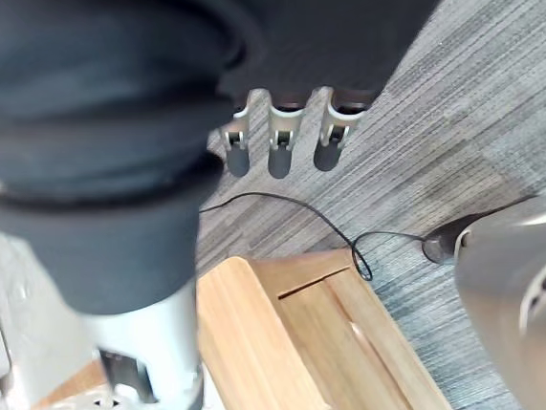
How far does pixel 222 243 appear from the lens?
73.5cm

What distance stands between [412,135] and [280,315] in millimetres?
477

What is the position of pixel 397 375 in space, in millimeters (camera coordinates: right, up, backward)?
(146, -200, -340)

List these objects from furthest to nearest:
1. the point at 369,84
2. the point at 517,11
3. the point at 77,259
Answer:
1. the point at 517,11
2. the point at 369,84
3. the point at 77,259

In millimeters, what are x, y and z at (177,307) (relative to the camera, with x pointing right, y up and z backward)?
(-21, -22, -62)

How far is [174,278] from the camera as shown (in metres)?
0.059

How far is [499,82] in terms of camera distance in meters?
0.486

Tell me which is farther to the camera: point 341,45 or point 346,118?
point 346,118

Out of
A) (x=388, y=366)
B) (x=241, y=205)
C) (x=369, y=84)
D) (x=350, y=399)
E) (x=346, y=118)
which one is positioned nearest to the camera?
(x=369, y=84)

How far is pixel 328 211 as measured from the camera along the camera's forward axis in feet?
1.990

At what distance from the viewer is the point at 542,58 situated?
0.462 metres

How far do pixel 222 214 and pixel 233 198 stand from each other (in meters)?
0.054

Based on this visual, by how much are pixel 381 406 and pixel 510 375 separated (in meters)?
0.114

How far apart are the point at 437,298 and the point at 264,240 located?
1.176ft

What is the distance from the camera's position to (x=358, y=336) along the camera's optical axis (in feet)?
1.038

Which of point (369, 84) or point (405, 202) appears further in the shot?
point (405, 202)

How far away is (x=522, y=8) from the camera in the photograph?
1.562 ft

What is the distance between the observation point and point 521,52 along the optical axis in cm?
47.5

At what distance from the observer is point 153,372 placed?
62 millimetres

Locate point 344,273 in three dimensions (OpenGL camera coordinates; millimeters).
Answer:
(105, -101, -426)

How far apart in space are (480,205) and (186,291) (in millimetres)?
561

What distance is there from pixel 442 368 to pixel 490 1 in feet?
2.079

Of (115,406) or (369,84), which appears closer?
(369,84)
